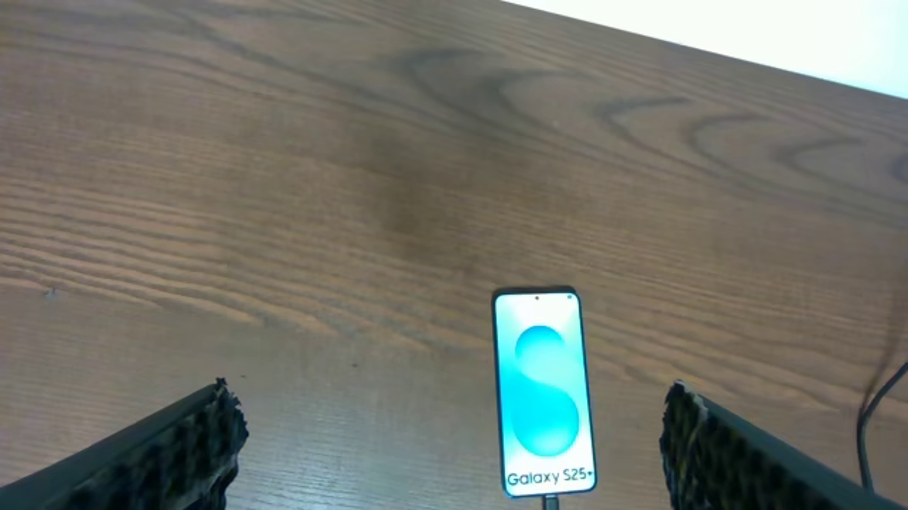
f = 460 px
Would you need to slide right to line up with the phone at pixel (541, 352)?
yes
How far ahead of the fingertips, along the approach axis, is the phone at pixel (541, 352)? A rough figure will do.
Close to 23 cm.
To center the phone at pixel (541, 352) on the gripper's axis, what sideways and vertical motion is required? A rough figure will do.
It's 7 cm right and 16 cm down in the gripper's frame.
